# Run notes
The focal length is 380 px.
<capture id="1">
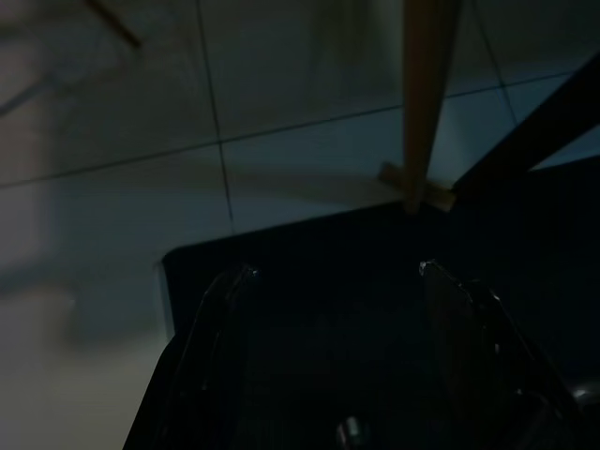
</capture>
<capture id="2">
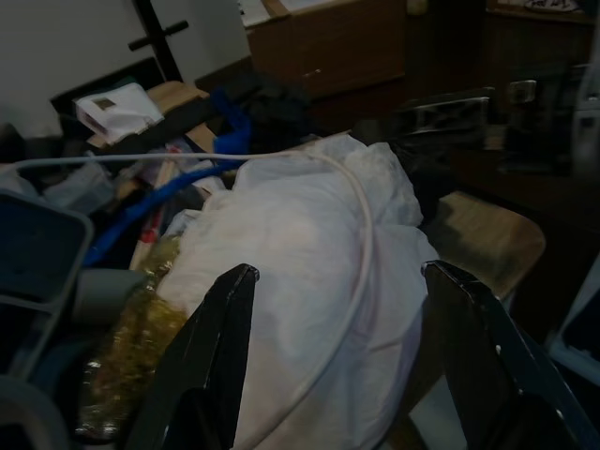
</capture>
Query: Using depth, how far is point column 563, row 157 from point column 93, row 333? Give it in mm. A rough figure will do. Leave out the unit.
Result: 240
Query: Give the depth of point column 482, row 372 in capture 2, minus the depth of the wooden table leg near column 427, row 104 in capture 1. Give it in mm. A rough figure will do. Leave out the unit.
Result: -338
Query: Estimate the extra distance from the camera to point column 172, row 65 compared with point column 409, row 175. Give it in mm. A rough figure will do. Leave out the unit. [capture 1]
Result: 241
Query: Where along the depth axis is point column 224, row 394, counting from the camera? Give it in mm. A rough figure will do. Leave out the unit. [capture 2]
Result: 74
